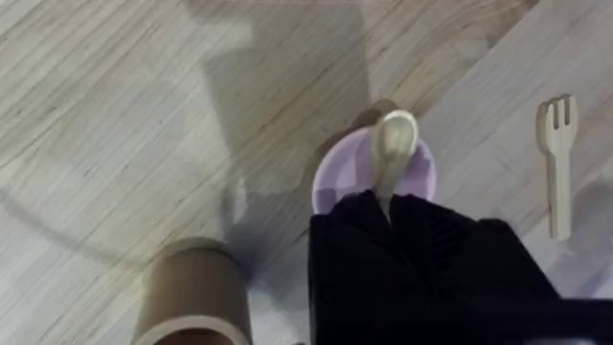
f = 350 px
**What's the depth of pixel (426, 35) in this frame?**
Around 198 mm.

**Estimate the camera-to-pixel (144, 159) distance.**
184 mm.

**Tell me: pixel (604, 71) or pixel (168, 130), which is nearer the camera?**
Pixel (168, 130).

